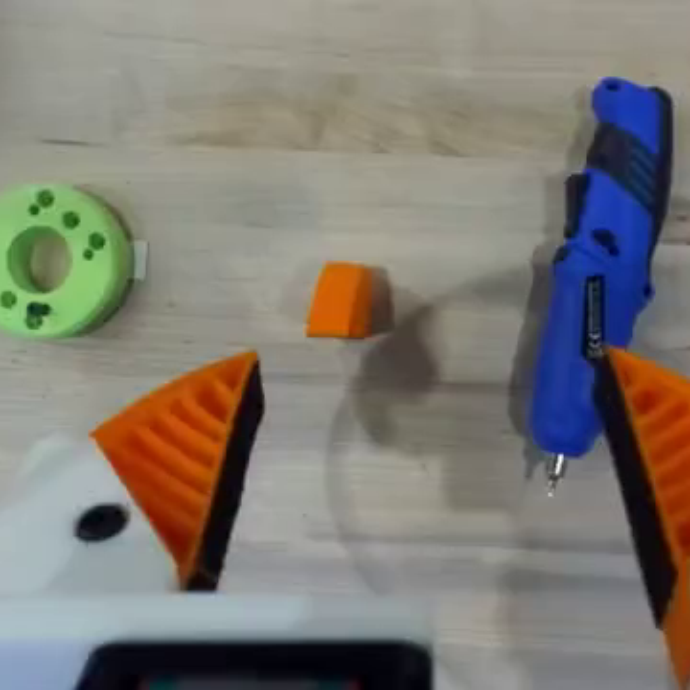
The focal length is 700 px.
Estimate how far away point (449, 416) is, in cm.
40.8
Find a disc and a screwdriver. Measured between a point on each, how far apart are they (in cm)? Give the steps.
Disc: pixel (48, 259), depth: about 41.4 cm
Screwdriver: pixel (602, 269), depth: about 36.5 cm
Offset across the image: about 31.5 cm
Depth offset = 41.4 - 36.5 = 4.9 cm
Distance = sqrt(offset across the image^2 + depth offset^2) = sqrt(31.5^2 + 4.9^2) = 31.9 cm
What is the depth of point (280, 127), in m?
0.41
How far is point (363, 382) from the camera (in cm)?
41.0
